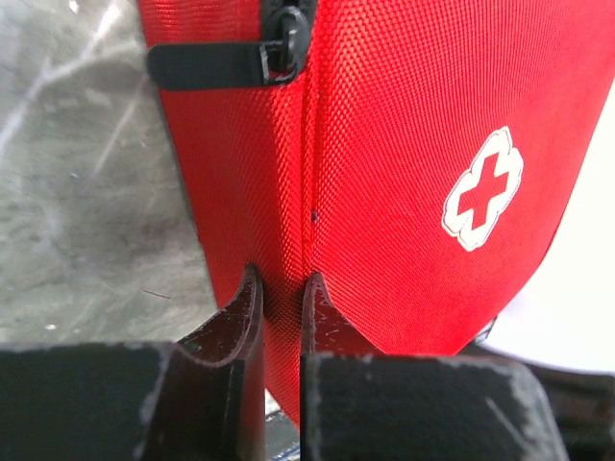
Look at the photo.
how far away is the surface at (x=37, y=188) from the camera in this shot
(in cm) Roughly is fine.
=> 14 cm
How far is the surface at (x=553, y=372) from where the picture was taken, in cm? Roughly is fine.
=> 27 cm
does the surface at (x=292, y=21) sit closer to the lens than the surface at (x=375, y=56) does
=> Yep
